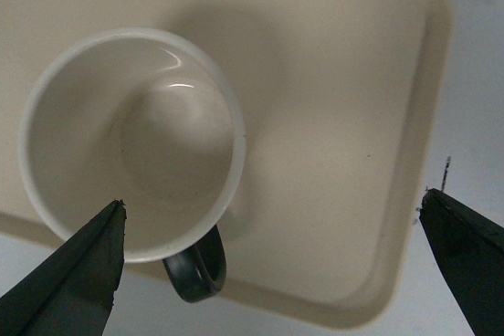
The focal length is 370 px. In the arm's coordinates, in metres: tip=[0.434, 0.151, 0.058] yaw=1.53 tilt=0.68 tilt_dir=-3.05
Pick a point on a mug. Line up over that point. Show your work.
Mug: pixel (133, 120)
Going straight down, the gripper lands at: (260, 187)
Error right in the picture ≈ -0.082 m
Error up in the picture ≈ 0.041 m
Picture right, in the arm's axes = (cos(yaw), sin(yaw)) = (cos(1.53), sin(1.53)) = (0.041, 0.999)
Picture up, in the arm's axes = (-sin(yaw), cos(yaw)) = (-0.999, 0.041)
Move = error right * picture right + error up * picture up = -0.082 * (0.041, 0.999) + 0.041 * (-0.999, 0.041) = (-0.044, -0.080) m
Target = tip + move = (0.434, 0.151) + (-0.044, -0.080) = (0.390, 0.071) m
Length of the move = sqrt((-0.044)^2 + (-0.080)^2) = 0.091 m
Already lined up (within 0.02 m)? 0.091 >= 0.02, so no
